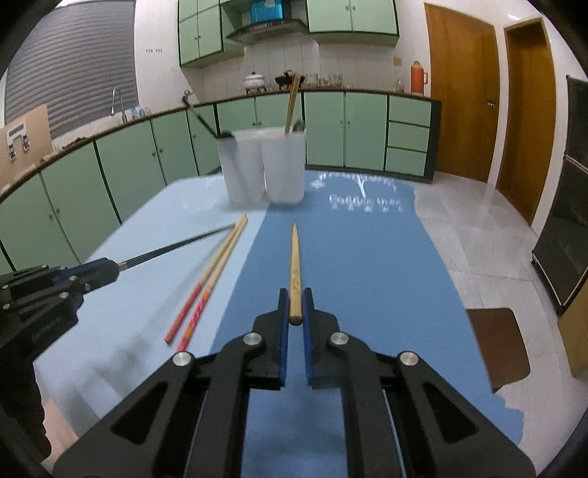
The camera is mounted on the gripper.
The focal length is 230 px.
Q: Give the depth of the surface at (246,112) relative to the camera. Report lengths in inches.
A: Its depth is about 75.2 in.
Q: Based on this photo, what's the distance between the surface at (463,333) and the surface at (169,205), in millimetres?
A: The distance is about 534 mm.
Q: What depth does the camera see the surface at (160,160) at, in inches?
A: Roughly 57.4 in from the viewpoint.
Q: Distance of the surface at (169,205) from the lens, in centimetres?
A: I'd say 42.6 cm.
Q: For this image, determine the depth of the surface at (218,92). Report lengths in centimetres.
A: Somewhere near 231.5 cm.
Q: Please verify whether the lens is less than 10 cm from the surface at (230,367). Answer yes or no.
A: yes
